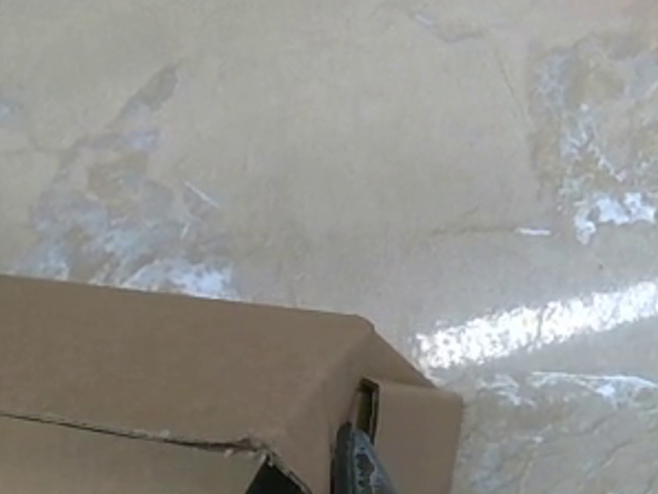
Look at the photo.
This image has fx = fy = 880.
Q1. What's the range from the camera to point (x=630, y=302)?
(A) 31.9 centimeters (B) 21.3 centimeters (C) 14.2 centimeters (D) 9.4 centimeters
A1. A

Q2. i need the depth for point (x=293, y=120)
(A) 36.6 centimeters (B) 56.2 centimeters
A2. A

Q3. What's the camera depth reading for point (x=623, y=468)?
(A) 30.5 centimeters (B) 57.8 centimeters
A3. A

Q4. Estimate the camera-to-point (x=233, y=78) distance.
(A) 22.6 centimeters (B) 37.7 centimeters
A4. B

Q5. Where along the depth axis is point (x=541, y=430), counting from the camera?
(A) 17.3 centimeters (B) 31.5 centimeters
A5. B

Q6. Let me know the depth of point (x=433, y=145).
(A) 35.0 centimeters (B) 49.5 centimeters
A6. A

